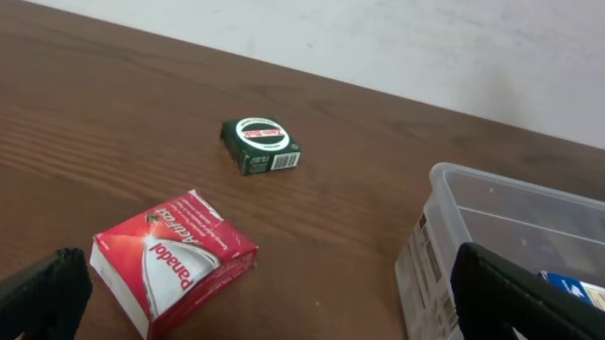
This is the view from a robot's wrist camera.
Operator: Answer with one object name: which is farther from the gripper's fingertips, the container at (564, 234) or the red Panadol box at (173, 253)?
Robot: the container
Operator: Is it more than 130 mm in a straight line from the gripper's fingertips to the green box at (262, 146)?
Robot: yes
